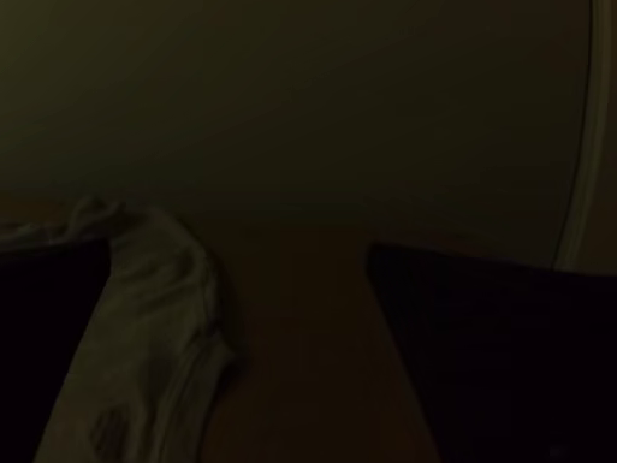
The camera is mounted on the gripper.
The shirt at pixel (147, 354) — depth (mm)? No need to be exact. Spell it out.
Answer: Two hundred eighty-two millimetres
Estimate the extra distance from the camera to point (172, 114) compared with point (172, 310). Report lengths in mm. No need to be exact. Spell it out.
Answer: Two hundred four millimetres
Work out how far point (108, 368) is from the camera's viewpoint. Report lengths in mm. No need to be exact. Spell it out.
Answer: Two hundred fifty-five millimetres
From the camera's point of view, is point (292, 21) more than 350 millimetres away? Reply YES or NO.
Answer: YES
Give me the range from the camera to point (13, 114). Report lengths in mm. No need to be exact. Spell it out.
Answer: Five hundred twenty-six millimetres
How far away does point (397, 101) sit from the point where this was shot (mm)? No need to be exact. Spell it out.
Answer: Five hundred fifty-eight millimetres
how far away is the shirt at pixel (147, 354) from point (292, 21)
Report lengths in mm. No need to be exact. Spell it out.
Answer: Four hundred forty-eight millimetres
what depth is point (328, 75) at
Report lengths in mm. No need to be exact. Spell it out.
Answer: Five hundred thirty-eight millimetres
